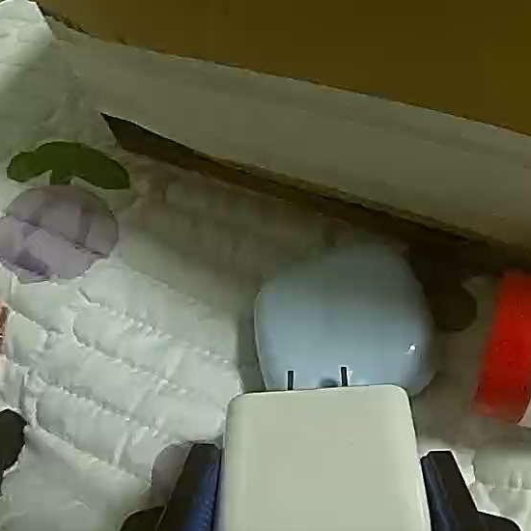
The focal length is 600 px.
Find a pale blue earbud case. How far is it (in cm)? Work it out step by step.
Pixel: (341, 326)
Opposite edges: (251, 315), (432, 319)
Apparent size = √((432 - 251)² + (319 - 315)²) = 181 px
Actual size ≈ 4.9 cm
Depth = focal length · actual size / apparent size = 600 · 4.9 / 181 = 16.2 cm
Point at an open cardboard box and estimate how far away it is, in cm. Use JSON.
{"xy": [448, 46], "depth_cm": 10.1}
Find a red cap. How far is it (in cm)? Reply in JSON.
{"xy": [517, 346], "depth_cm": 12.2}
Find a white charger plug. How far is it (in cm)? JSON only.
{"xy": [322, 510], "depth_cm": 9.8}
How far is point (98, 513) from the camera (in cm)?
14.5
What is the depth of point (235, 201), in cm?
19.6
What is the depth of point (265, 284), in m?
0.17
